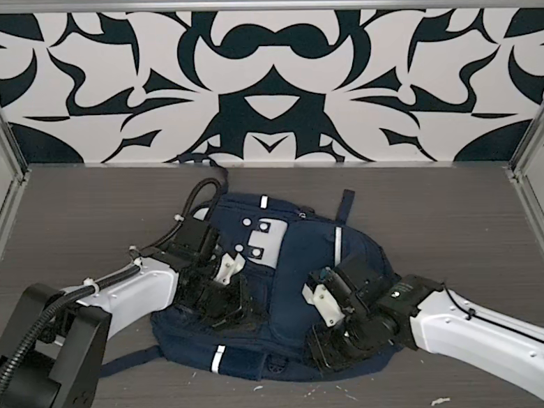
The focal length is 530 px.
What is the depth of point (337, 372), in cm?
87.6
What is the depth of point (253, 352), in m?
0.902
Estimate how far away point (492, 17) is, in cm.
101.5
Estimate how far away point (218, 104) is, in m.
1.166
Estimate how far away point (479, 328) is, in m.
0.553
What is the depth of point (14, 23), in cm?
101.1
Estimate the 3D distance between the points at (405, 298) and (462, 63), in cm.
67.4
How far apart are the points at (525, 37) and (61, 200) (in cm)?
103.9
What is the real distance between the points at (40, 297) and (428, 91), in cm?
94.2
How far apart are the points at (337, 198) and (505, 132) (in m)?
0.422
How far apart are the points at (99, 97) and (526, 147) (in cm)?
97.6
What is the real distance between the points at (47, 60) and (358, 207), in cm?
72.9
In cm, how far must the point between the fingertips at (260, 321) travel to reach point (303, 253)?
15.5
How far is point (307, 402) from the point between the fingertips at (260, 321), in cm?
15.6
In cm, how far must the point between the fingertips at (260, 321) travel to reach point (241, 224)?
20.0
